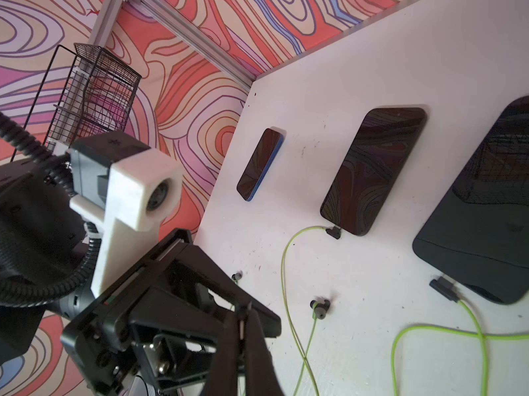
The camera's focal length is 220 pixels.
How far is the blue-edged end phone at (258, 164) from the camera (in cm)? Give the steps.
Actual size ≈ 14.7 cm
Edge pixels: (242, 196), (275, 131)
Size in pixels = √((275 - 242)² + (196 - 131)²) = 73 px
Distance from the camera = focal length · actual size / size in pixels = 220 · 14.7 / 73 = 44.3 cm
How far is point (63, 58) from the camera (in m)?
0.49
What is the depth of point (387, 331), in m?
0.21
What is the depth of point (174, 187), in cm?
12.3
